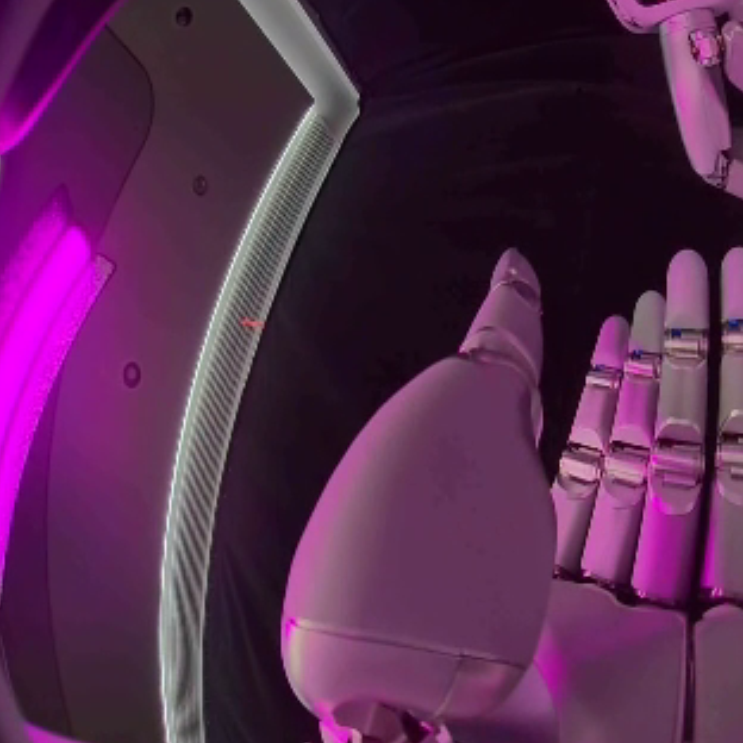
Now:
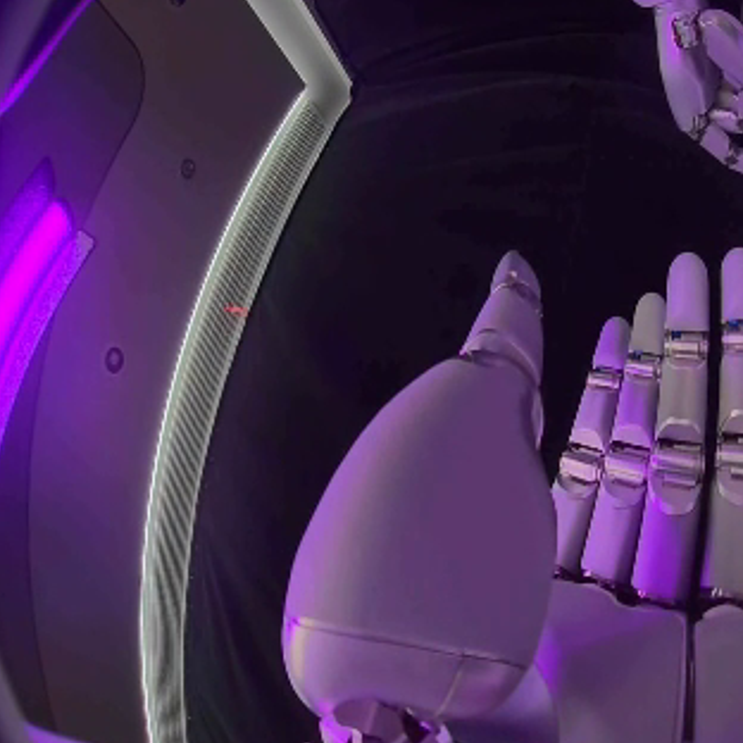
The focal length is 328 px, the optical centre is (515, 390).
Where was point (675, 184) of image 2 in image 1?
[682, 187]
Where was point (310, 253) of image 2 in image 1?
[323, 266]
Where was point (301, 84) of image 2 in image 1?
[309, 98]
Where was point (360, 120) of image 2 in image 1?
[369, 132]
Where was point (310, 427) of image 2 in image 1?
[327, 437]
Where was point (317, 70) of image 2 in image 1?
[325, 84]
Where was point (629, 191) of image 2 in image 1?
[637, 196]
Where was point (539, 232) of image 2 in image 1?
[548, 240]
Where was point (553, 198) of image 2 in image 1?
[562, 206]
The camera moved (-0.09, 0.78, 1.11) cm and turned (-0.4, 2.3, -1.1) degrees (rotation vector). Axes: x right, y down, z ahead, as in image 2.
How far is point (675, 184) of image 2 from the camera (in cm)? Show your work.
Match in image 1: (682, 187)
Lens distortion: too large to triangulate
Depth by eye ≈ 66.9 cm
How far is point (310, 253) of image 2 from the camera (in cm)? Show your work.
Match in image 1: (323, 266)
Lens distortion: too large to triangulate
Depth by eye ≈ 98.8 cm
